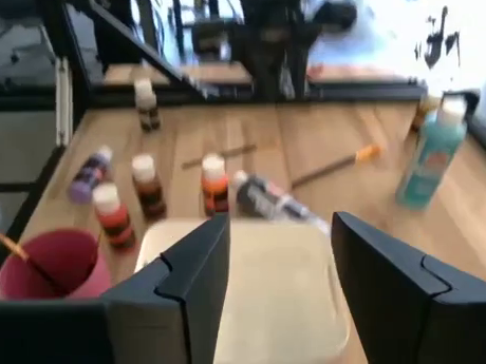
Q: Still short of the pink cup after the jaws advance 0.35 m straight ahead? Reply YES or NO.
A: NO
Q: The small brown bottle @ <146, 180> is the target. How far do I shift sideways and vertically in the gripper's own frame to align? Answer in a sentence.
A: To line the gripper up with the small brown bottle @ <146, 180> in its own frame, it should move 0.145 m to the left and 0.103 m down.
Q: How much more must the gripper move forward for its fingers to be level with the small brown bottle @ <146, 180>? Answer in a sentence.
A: The gripper's remaining advance to be level with the small brown bottle @ <146, 180> is 0.293 m.
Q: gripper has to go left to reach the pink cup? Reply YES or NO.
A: YES
